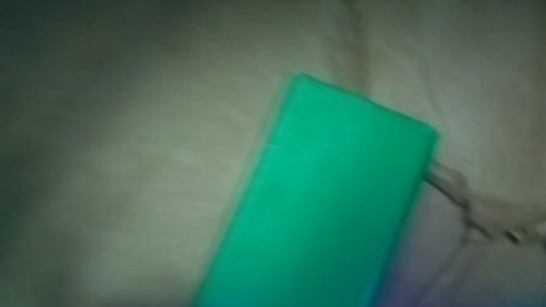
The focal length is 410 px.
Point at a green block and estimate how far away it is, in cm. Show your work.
Location: (304, 247)
Opposite edges: (226, 230), (374, 292)
Span in the image = √((374 - 226)² + (292 - 230)²) = 160 px
Real span ≈ 2.9 cm
Distance = focal length × real span / span in the image = 410 × 2.9 / 160 = 7.4 cm
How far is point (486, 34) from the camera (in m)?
0.088
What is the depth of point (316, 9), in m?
0.087
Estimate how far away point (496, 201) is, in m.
0.086
